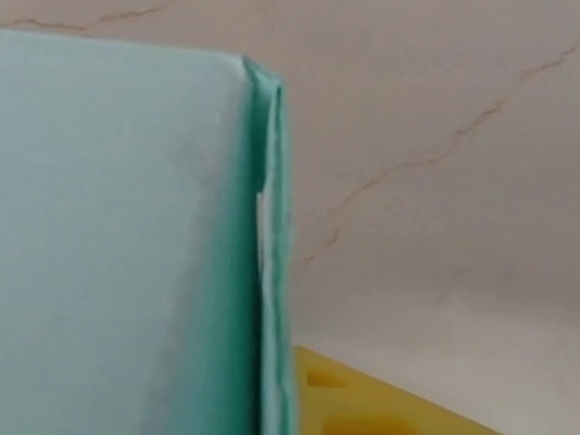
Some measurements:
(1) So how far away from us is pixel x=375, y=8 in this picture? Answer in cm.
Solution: approximately 20.6 cm
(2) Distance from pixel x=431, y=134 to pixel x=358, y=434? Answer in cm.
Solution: approximately 13.8 cm
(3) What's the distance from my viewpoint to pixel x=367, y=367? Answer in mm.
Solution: approximately 188 mm
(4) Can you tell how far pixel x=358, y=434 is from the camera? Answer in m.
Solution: approximately 0.074 m
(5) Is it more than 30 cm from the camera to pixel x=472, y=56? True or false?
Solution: false
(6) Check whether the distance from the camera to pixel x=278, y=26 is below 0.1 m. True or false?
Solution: false
